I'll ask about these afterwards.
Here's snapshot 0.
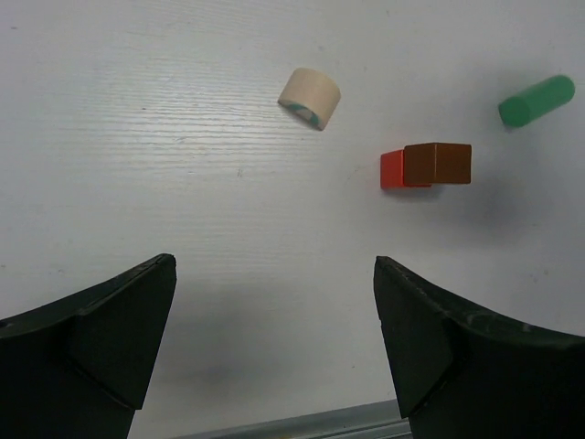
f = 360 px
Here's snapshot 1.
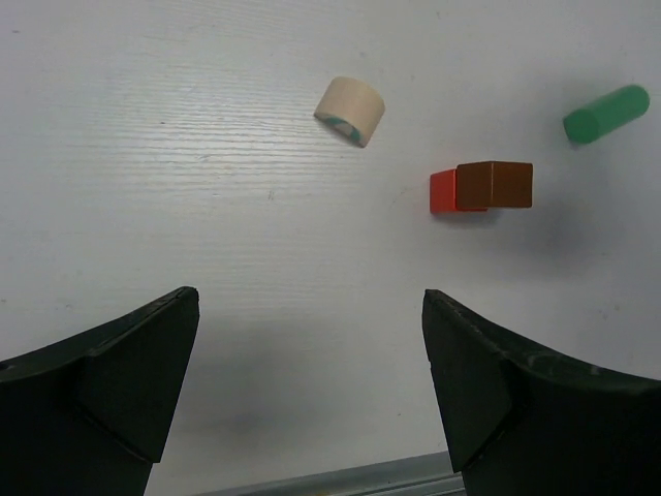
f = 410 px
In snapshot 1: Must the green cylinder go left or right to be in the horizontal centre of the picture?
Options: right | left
left

